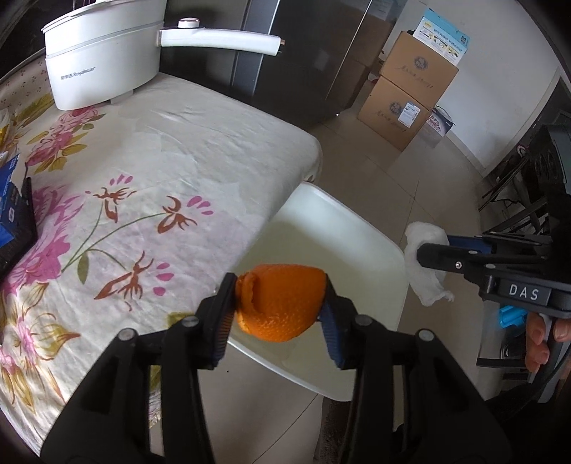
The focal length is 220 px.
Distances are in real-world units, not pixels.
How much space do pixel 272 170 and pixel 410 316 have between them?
0.614 meters

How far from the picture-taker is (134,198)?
0.166 m

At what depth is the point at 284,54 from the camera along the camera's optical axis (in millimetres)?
354

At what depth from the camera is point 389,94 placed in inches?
33.90

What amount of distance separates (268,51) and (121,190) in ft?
1.001

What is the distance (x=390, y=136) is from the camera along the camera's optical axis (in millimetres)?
1005

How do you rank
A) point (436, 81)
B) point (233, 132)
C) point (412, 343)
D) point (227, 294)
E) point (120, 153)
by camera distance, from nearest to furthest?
point (412, 343)
point (227, 294)
point (120, 153)
point (233, 132)
point (436, 81)

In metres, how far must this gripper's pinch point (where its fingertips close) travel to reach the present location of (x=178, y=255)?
0.076

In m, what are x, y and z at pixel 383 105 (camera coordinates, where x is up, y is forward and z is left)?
(0.617, 0.916, -0.558)

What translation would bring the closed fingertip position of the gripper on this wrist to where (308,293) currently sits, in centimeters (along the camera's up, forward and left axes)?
(0.2, -2.9, -1.6)

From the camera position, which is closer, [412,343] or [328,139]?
[412,343]

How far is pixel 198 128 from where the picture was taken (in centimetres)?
23.6

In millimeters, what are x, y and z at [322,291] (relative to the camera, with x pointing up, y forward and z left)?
(-33, 104, -23)

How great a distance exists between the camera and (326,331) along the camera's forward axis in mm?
84

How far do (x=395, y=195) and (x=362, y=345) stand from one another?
0.865 m

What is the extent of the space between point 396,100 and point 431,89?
0.689ft

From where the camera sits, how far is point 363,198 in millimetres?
712

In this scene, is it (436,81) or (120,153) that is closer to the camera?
(120,153)

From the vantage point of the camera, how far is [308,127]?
759 millimetres

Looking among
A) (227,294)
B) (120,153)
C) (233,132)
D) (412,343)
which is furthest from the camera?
(233,132)

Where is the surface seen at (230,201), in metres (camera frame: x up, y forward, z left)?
(0.021, 0.189, 0.040)

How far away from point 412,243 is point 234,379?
1.337ft

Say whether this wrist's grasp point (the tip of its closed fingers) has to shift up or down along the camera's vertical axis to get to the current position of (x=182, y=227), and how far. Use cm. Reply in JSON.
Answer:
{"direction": "up", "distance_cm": 3.3}

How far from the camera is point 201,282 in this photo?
146 mm

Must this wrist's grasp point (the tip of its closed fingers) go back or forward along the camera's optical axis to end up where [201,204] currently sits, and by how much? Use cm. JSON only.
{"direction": "forward", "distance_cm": 5.0}

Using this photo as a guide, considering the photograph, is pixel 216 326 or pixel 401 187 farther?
pixel 401 187

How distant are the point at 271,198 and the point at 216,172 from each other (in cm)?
6.0
